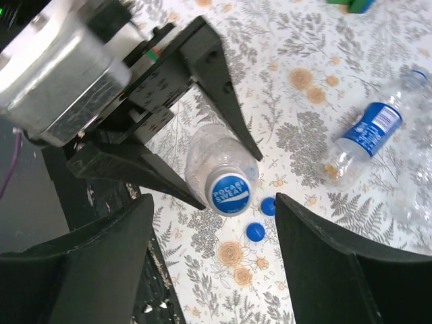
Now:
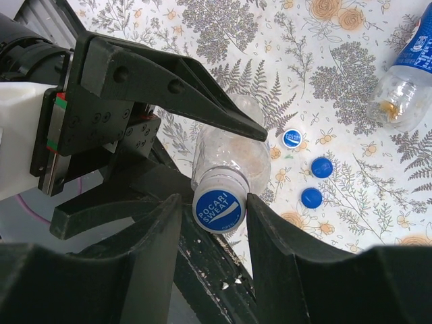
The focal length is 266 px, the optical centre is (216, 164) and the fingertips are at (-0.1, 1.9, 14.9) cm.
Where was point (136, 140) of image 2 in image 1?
[154, 121]
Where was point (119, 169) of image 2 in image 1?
[126, 141]
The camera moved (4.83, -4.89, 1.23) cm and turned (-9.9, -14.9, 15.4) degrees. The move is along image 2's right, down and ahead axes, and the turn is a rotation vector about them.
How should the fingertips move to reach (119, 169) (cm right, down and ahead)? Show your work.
Match in image 1: (126, 141)
Lens distortion: small
Without the rotation = (126, 141) rotated by (9.9, 14.9, -15.4) degrees = (188, 112)
Disparity in x = 188 − 119 = 69 px
Pixels from centre = 188 − 216 = -28 px
Depth = (focal length × move right − pixels from centre × move ahead) / disparity = (266 × 4.83 − (-28) × 1.23) / 69 = (1284.78 − (-34.44)) / 69 = 1319.22 / 69 = 19.1 cm
Right of the camera = (x − centre x) × depth / focal length = (119 − 216) × 19.1 / 266 = -7.0 cm
Down from the camera = (y − centre y) × depth / focal length = (169 − 164) × 19.1 / 266 = 0.4 cm
Offset = (right, down, depth) − fingertips = (-7.0, 0.4, 19.1) − (-0.1, 1.9, 14.9) = (-6.9, -1.5, 4.2) cm
Would closing now pinch that exact spot? no
